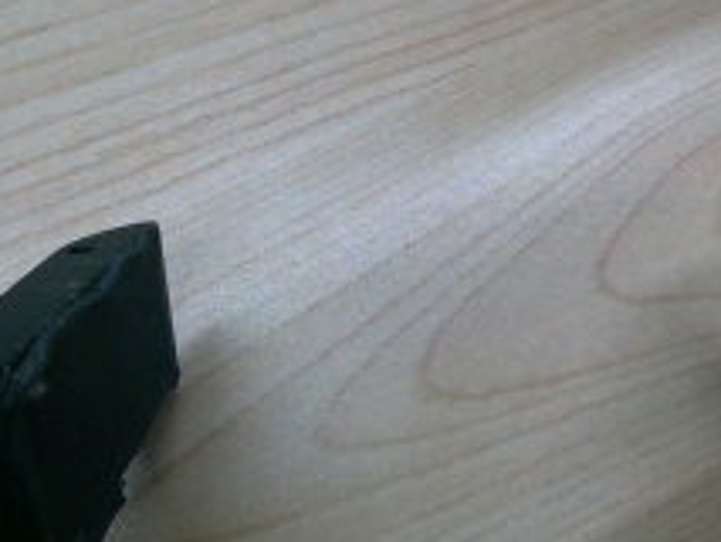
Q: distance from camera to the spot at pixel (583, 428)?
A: About 4.0 inches.
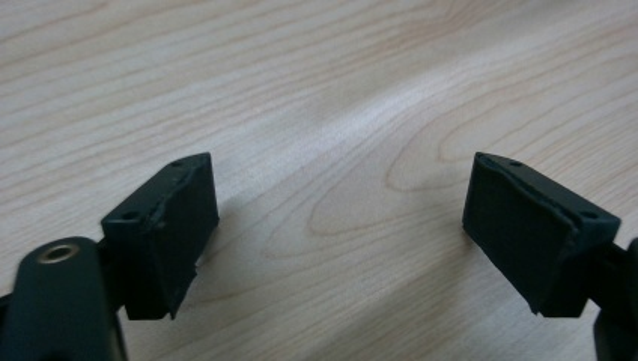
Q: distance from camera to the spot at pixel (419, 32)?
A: About 5.6 inches.
